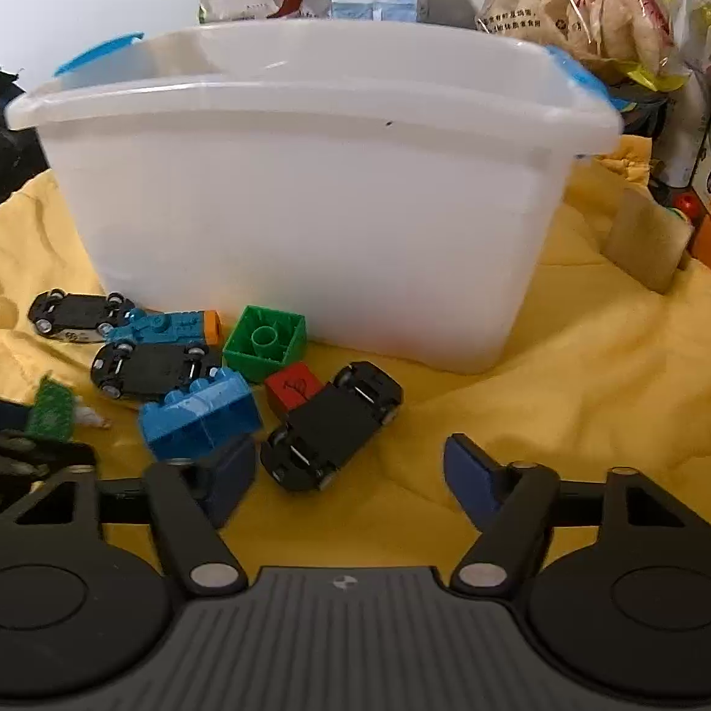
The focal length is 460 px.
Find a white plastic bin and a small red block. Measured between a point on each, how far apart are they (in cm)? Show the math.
White plastic bin: at (321, 193), depth: about 16.8 cm
Small red block: at (293, 386), depth: about 19.7 cm
Offset in the image plane: about 7.7 cm
Depth offset = 19.7 - 16.8 = 2.9 cm
Straight-line distance = sqrt(offset in the image plane^2 + depth offset^2) = sqrt(7.7^2 + 2.9^2) = 8.2 cm
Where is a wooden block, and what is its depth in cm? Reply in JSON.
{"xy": [646, 242], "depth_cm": 27.7}
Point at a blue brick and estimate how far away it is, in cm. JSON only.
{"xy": [201, 417], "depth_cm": 17.6}
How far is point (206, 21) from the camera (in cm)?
43.0
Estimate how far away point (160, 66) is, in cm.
26.3
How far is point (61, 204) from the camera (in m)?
0.335
